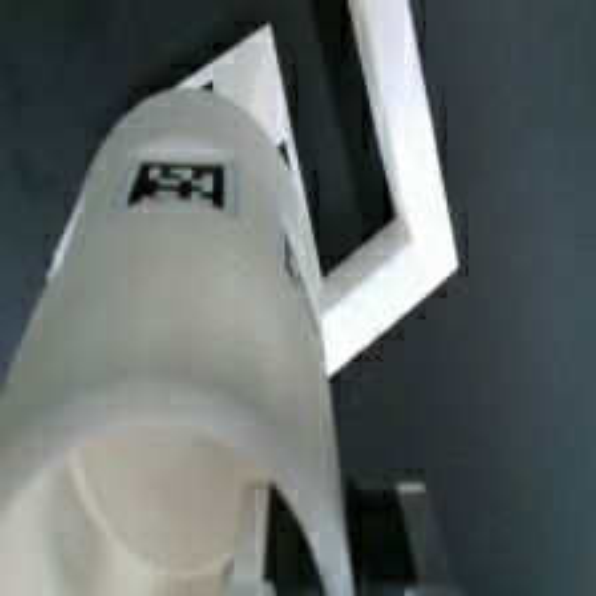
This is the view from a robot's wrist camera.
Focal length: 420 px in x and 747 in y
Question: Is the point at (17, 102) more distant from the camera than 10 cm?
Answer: Yep

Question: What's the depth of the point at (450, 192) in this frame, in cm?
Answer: Approx. 25.0 cm

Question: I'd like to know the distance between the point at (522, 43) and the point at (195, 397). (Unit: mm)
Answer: Approx. 237 mm

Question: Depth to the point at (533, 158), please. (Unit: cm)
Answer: Approx. 25.1 cm

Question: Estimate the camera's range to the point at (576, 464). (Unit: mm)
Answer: Approx. 294 mm

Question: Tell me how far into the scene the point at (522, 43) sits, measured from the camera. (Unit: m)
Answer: Approx. 0.239 m

